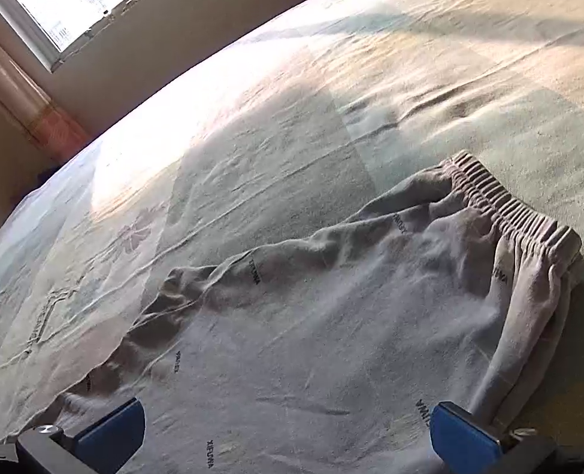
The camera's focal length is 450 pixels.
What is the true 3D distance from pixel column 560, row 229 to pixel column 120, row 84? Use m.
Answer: 2.734 m
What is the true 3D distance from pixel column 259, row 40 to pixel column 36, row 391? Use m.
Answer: 1.036 m
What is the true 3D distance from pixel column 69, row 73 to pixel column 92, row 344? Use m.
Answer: 2.567 m
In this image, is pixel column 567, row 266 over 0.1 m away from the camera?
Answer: Yes
